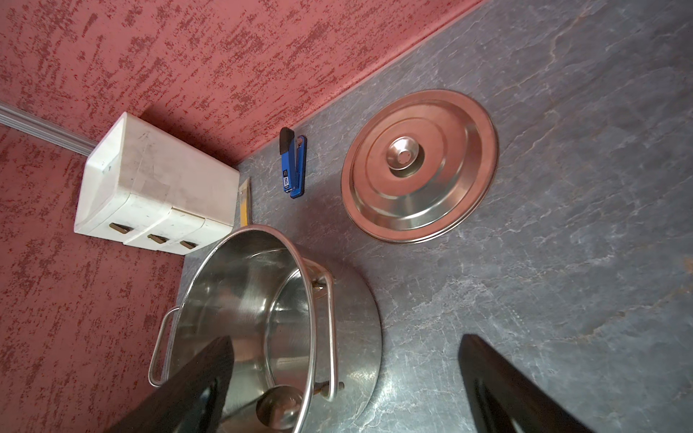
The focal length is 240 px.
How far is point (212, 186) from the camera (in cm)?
64.4
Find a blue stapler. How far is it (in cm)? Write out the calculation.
Location: (292, 145)
Edge pixels: (293, 131), (293, 197)
Apparent size = 197 - 131 = 66 px
Real size: about 14.8 cm
Distance from the camera = focal length * real size / apparent size = 240 * 14.8 / 66 = 53.8 cm
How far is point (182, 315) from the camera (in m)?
0.356
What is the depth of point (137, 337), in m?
0.660
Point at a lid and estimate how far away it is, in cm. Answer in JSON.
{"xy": [422, 157], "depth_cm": 38.3}
